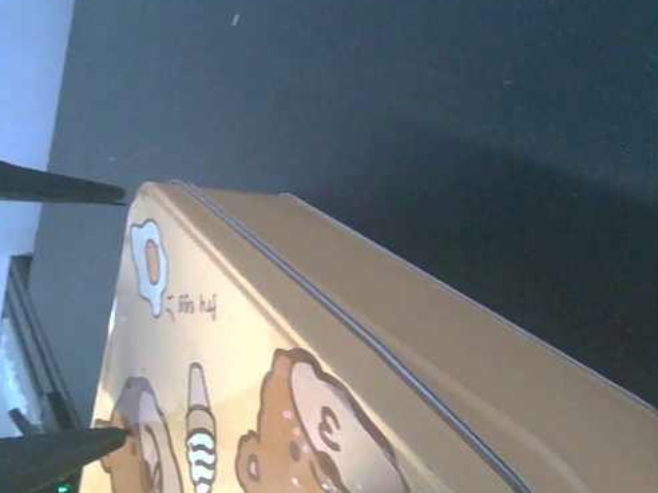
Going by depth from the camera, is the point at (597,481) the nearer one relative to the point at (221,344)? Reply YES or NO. YES
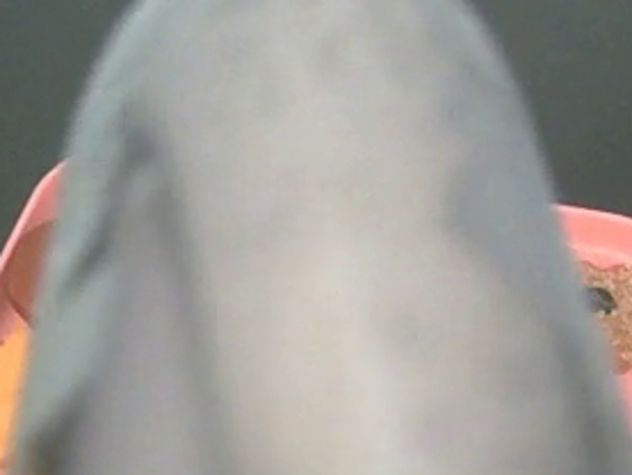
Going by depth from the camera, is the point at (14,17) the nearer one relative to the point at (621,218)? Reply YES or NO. NO
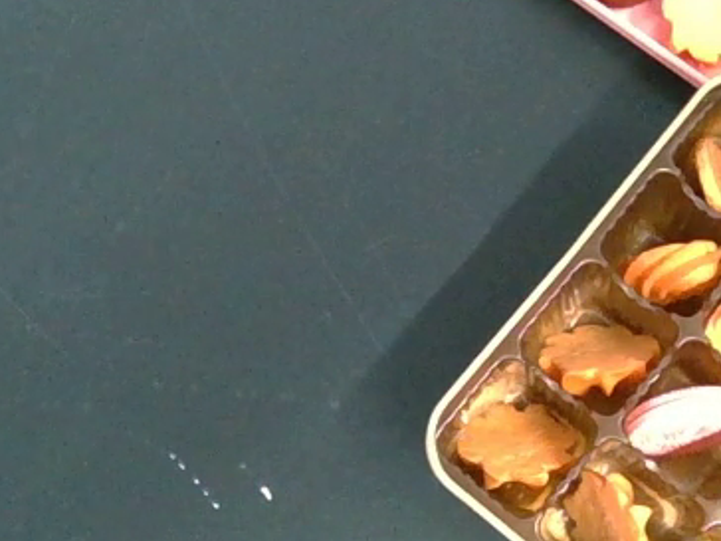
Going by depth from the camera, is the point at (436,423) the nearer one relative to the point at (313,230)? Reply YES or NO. YES
